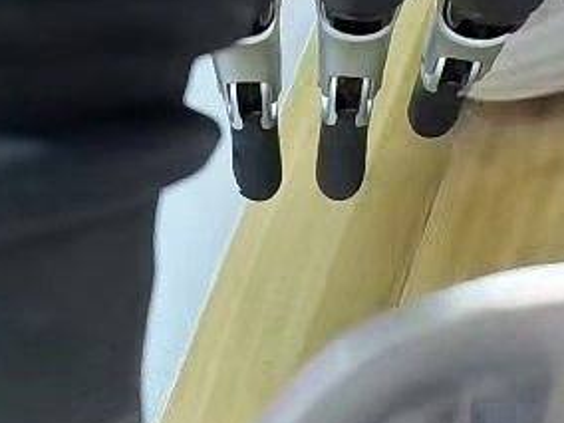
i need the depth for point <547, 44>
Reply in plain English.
15 centimeters, roughly.
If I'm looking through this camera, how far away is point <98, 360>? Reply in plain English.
I'd say 6 centimeters.
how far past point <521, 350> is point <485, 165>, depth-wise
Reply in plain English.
Just about 8 centimeters.
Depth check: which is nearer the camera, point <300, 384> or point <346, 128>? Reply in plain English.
That's point <300, 384>.
